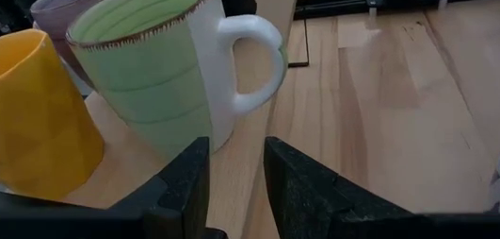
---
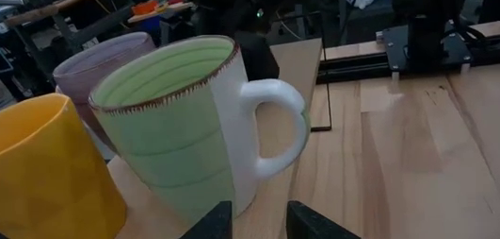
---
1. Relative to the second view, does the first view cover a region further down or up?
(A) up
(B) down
B
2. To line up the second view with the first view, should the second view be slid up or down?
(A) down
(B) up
B
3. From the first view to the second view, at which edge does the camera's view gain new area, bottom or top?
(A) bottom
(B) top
B
